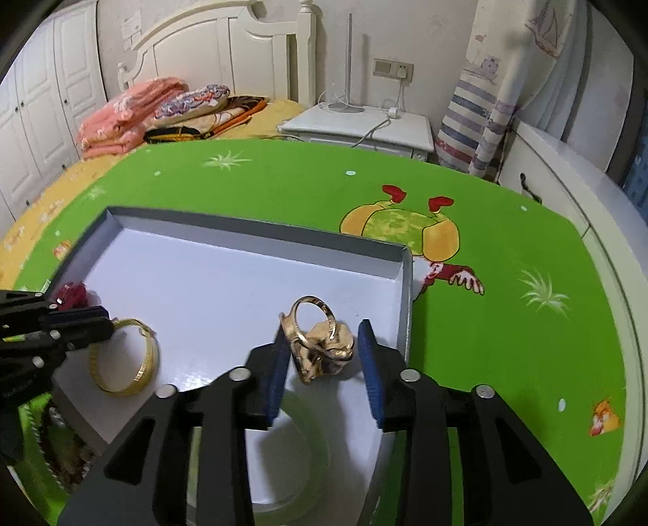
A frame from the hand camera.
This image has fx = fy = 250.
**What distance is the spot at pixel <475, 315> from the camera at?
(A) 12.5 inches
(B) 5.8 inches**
(B) 5.8 inches

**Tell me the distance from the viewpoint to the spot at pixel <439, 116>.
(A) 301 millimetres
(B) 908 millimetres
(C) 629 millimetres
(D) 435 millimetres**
(B) 908 millimetres

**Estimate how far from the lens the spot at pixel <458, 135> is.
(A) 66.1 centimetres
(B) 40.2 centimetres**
(A) 66.1 centimetres

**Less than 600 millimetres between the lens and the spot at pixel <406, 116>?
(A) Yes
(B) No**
(B) No

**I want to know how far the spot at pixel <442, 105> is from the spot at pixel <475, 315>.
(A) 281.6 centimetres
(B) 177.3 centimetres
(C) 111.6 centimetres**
(C) 111.6 centimetres

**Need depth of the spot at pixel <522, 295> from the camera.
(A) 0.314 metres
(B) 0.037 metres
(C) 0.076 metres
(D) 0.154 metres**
(D) 0.154 metres

